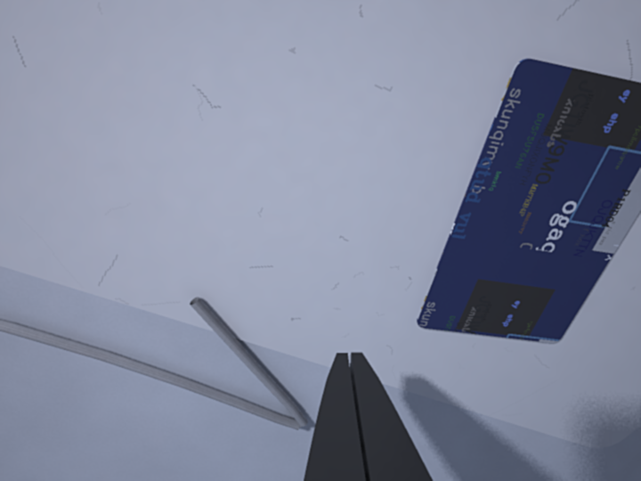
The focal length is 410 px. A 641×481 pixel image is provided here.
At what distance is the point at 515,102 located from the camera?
0.105 m

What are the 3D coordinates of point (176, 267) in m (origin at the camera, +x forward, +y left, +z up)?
(0.125, 0.044, -0.008)

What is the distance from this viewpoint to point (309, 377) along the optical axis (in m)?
0.152

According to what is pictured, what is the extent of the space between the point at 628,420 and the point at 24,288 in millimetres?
233

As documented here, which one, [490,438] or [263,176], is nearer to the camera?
[263,176]

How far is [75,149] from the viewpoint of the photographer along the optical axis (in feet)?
0.349

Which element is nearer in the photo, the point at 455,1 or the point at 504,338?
the point at 455,1

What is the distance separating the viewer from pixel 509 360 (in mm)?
152

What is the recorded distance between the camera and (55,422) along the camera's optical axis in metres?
0.157

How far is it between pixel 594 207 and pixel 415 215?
0.173 feet

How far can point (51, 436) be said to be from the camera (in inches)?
6.31

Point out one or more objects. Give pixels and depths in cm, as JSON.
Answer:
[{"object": "card", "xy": [541, 206], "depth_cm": 12.0}]

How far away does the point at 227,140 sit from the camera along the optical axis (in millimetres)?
107

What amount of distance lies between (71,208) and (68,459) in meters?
0.116

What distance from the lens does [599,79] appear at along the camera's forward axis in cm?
10.4

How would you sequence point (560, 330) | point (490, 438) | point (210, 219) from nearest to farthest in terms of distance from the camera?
point (210, 219), point (560, 330), point (490, 438)

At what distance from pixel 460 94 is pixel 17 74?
0.351ft

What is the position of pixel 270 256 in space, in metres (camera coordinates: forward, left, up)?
(0.125, 0.015, -0.005)
